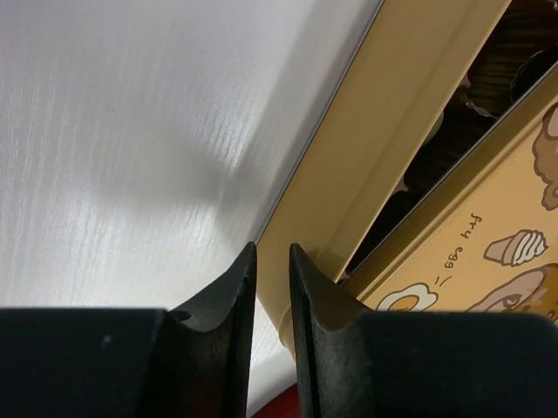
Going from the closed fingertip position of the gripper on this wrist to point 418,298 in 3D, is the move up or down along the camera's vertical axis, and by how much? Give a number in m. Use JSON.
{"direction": "down", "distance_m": 0.026}

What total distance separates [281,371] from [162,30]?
0.23 m

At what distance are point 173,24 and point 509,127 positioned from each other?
13.3 centimetres

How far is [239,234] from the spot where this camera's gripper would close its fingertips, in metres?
0.03

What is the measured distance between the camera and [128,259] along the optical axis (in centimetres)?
15.5

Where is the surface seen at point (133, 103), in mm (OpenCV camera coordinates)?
(-54, -40, 126)

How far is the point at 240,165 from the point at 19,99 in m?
0.08

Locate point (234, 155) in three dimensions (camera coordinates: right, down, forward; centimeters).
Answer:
(-2.1, -2.5, 15.4)

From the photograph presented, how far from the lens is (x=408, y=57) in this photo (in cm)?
13.1

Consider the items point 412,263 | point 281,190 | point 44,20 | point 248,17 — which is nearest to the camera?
point 44,20

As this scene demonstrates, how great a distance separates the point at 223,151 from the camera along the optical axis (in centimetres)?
15.1

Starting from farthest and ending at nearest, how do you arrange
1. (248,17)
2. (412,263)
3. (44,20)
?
(412,263) > (248,17) > (44,20)

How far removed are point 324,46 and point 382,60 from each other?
1.01 inches

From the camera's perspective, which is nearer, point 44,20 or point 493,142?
point 44,20

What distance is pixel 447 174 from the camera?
0.467 ft

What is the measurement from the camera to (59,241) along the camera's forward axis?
0.14 m

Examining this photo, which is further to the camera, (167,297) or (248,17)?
(167,297)

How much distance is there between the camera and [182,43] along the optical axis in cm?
12.4

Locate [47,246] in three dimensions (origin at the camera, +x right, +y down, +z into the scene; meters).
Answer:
(-0.093, 0.014, 0.136)

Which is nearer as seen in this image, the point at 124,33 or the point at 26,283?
the point at 124,33

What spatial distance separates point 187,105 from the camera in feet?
0.44

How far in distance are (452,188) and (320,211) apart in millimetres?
55

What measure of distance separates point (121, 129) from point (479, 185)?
144 millimetres

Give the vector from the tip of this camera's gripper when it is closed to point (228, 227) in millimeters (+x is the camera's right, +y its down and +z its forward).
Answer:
(-22, -10, 22)

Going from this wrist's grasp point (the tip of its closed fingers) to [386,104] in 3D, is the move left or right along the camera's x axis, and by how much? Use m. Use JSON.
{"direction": "right", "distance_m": 0.046}

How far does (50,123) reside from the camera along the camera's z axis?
11.7 centimetres

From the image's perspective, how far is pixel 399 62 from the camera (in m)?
0.13
